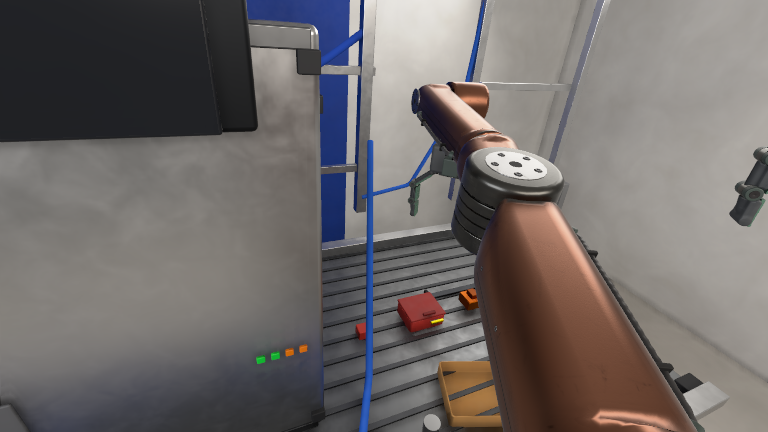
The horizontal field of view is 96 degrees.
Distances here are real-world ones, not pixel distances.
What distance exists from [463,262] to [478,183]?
1382mm

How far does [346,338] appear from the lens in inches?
47.33

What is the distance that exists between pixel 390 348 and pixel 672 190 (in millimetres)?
2605

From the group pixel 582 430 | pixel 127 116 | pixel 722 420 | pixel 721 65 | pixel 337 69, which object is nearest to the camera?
pixel 582 430

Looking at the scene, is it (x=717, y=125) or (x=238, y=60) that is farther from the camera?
(x=717, y=125)

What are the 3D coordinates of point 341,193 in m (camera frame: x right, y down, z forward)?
(-0.366, -0.194, 3.012)

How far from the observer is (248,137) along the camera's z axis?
540 mm

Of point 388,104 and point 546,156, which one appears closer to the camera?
point 388,104

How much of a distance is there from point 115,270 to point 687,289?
336.3 cm

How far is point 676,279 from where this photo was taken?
2.628m

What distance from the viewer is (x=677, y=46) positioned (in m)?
2.445

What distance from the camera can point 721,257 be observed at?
7.746ft

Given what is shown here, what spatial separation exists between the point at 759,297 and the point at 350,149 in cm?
292.1

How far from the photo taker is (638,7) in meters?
2.641

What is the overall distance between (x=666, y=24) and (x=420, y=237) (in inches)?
96.26

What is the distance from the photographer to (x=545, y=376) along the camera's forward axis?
0.189 meters

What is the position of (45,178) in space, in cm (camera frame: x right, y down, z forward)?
(-45.0, -5.0, 46.5)

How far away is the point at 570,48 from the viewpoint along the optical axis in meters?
3.197

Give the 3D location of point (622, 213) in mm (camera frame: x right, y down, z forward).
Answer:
(2006, -21, 2942)

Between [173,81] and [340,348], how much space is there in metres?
0.960

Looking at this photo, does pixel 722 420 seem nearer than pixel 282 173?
No

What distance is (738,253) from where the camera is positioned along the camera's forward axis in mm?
2277

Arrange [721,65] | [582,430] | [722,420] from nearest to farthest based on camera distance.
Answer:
[582,430] → [722,420] → [721,65]
